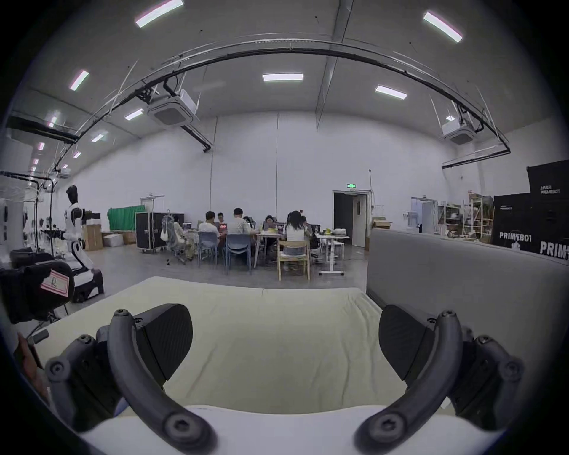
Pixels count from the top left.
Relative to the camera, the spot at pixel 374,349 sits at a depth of 0.56 m.
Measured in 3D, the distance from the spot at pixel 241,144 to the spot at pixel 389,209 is 6.44 m.
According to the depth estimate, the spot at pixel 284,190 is 6.02 m from the camera.
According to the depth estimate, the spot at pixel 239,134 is 5.95 m from the camera.
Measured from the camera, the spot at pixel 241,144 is 5.97 m away.
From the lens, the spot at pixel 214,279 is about 2.80 m away.
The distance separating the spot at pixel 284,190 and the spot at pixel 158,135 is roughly 6.99 m.
